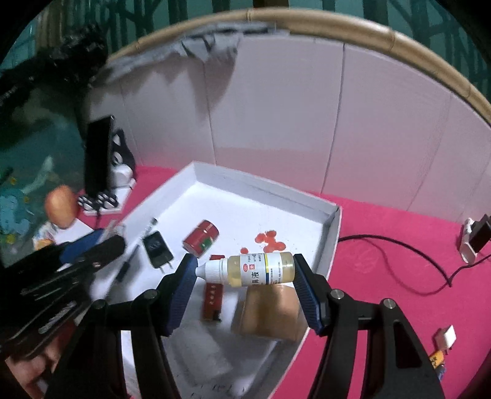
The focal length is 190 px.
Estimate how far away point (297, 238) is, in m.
0.244
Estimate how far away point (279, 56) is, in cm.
18.5
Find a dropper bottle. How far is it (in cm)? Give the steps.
Location: (275, 268)
Edges: (243, 254), (246, 286)
Size in the image = sqrt((246 - 243)**2 + (286 - 254)**2) = 32 px
True size ~ 1.9 cm
Distance from the camera = focal length * true size / size in the image = 190 * 1.9 / 32 = 11.3 cm
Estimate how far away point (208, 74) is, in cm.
22.5
